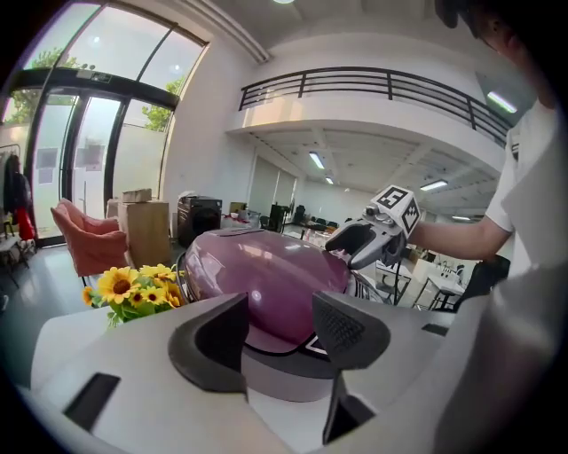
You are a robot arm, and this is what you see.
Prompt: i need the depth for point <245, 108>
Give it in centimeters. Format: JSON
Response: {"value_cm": 255.2}

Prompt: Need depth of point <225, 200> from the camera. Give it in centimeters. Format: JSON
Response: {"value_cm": 341.5}

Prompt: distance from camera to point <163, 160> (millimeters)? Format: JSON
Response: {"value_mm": 1880}

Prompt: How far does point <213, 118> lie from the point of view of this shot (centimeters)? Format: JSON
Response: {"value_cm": 227.4}

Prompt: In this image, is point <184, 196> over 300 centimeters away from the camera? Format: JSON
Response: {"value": false}

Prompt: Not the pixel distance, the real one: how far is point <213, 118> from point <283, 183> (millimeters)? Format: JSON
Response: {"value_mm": 3847}

